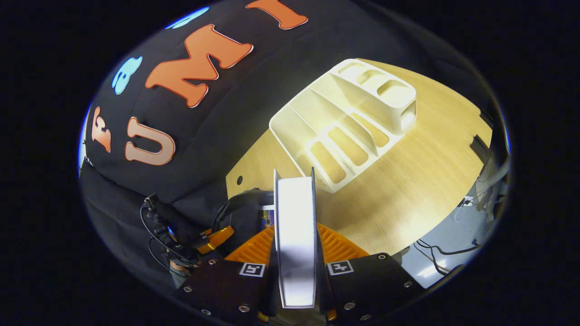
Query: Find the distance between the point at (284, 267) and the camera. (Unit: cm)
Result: 10.3
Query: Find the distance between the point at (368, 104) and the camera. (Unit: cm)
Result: 30.8
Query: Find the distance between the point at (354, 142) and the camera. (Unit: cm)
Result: 39.9
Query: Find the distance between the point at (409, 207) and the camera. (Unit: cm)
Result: 24.1
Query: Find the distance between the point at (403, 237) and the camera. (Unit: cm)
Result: 22.0
